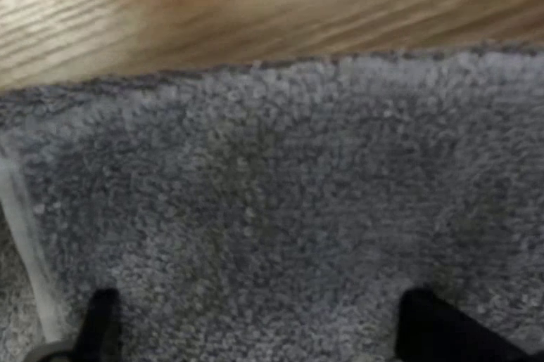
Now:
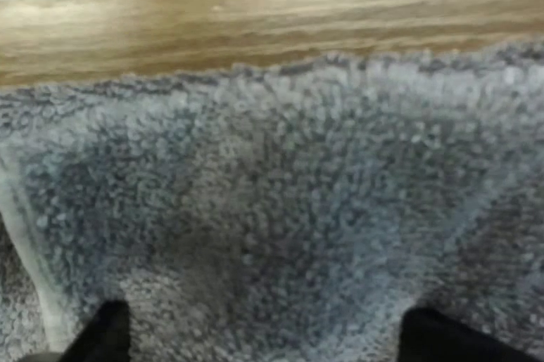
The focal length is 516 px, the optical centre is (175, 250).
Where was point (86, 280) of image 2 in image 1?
moved
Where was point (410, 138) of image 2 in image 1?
moved
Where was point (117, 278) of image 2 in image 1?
moved
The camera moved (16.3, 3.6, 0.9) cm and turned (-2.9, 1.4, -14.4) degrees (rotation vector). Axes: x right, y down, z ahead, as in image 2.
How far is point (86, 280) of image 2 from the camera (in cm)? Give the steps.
Same point in image 1: it moved, so can't triangulate
Depth by eye ≈ 15.5 cm
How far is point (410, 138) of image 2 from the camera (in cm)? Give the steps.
Same point in image 1: it moved, so can't triangulate
Depth by eye ≈ 13.6 cm
